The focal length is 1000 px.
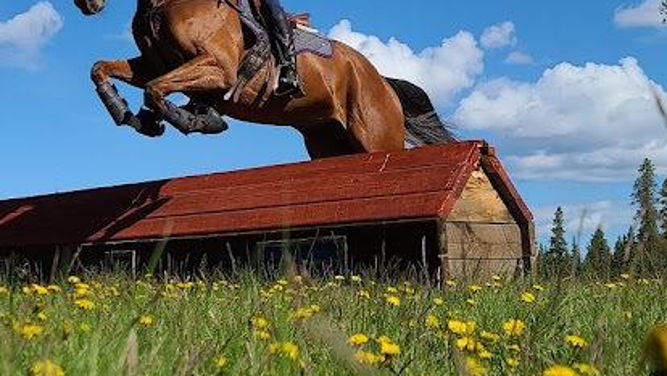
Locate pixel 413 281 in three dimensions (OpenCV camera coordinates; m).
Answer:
(0.59, 0.71, 7.99)

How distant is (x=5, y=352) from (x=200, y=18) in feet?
25.8

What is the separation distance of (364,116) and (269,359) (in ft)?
31.0

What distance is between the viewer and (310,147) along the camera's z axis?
41.4ft

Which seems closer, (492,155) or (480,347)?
(480,347)

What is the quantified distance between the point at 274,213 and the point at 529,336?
5.93m

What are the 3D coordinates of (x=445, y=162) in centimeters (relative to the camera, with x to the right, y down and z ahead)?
(98, -24, 926)

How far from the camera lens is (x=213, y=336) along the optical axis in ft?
10.7

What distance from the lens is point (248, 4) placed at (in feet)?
34.4

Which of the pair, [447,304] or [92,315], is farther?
[447,304]

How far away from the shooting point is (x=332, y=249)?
31.9 ft

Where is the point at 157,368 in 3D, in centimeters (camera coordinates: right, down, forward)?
(-48, 49, 272)

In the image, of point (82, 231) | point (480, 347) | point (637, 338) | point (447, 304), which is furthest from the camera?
point (82, 231)

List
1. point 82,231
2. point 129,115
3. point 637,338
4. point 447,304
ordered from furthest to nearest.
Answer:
point 82,231 → point 129,115 → point 447,304 → point 637,338

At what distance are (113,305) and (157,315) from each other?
1.69 feet

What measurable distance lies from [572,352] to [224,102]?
21.7 ft

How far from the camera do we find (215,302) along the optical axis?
5.11 meters

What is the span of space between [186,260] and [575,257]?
264 inches

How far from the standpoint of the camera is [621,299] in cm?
502

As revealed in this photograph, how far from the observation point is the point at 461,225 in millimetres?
9018

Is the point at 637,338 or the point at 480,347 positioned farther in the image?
the point at 637,338

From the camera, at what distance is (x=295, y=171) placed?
10.4 meters

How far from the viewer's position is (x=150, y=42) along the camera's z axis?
9.92m
